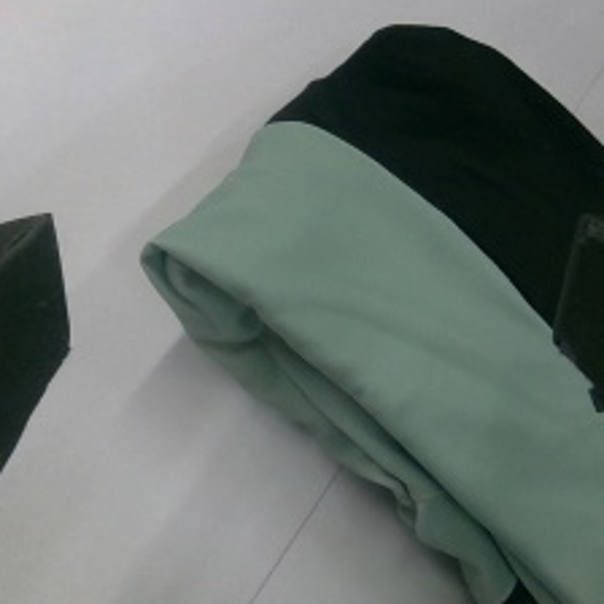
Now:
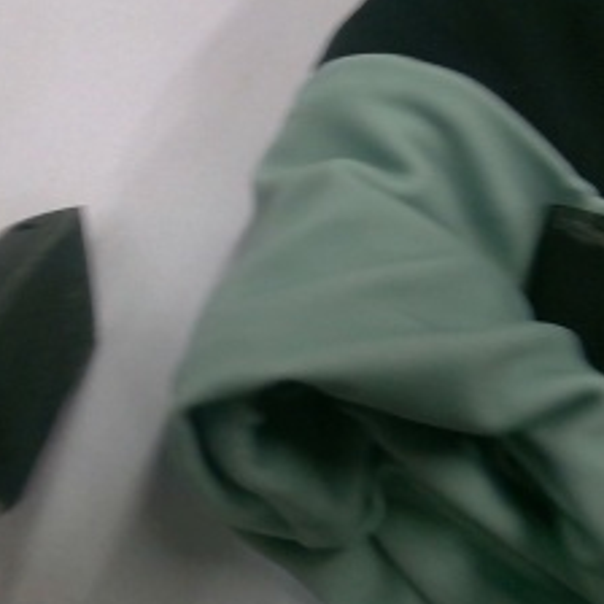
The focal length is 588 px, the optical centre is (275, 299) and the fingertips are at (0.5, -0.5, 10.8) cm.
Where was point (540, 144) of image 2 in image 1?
[397, 181]
